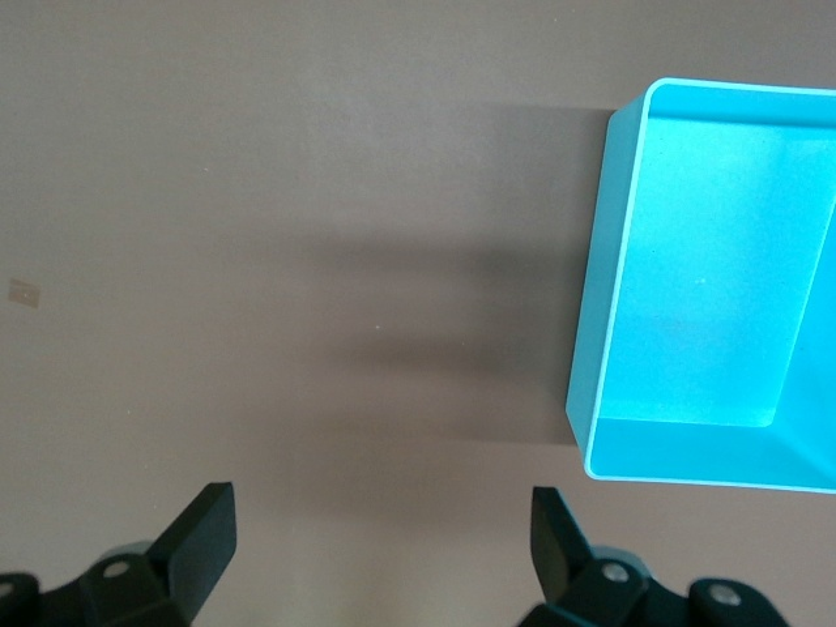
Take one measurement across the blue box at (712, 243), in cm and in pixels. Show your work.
Real size: about 32.3 cm
Edge pixels: (699, 482), (722, 83)
Apparent size = sqrt((722 - 699)^2 + (482 - 83)^2) = 400 px
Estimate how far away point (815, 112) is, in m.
0.41
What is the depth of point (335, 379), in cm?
52.0
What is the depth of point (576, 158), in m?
0.46
